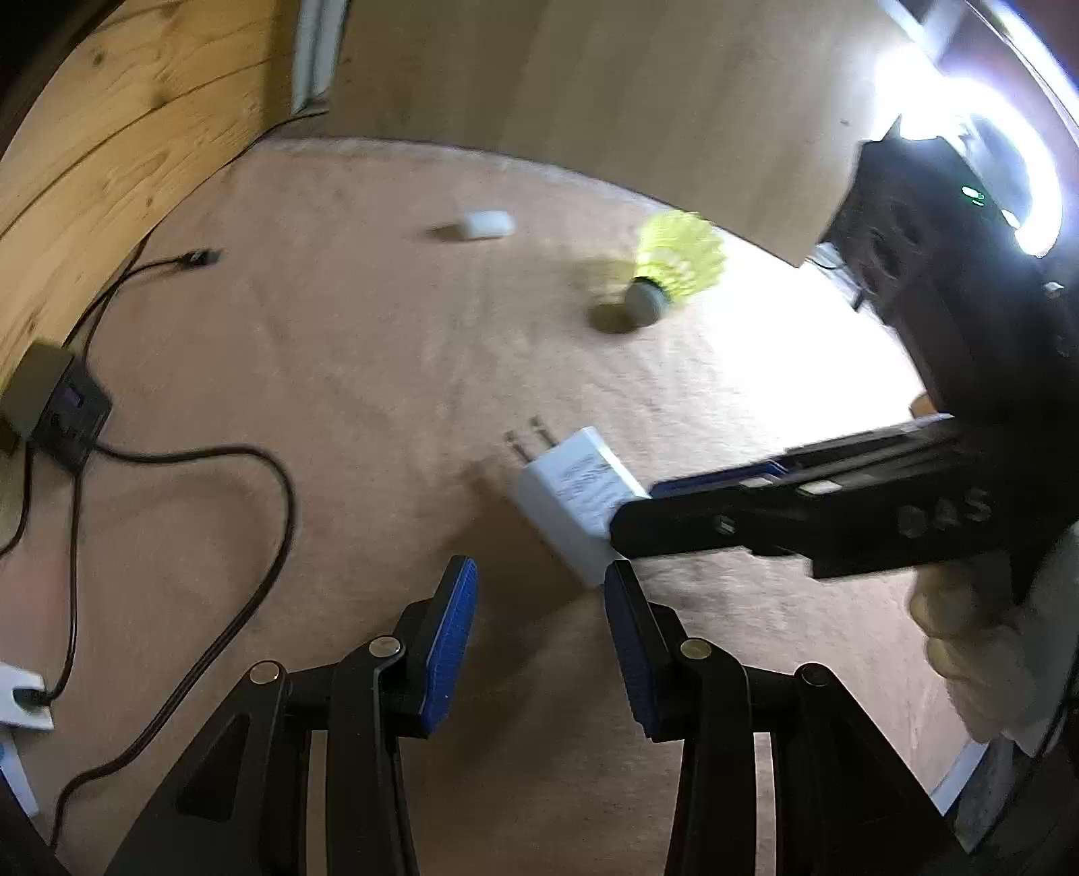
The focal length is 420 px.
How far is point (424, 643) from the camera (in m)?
0.08
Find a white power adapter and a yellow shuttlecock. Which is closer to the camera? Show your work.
White power adapter: pixel (571, 490), depth ≈ 13.9 cm
Yellow shuttlecock: pixel (680, 251), depth ≈ 22.9 cm
Comparison: 13.9 < 22.9
Closer to the camera: white power adapter
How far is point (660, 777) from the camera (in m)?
0.12
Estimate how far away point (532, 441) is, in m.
0.18
